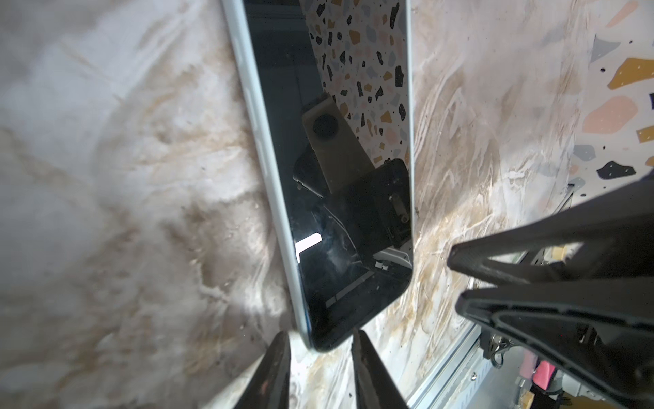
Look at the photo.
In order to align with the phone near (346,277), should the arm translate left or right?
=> right
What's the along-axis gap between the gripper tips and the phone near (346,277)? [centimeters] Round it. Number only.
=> 2
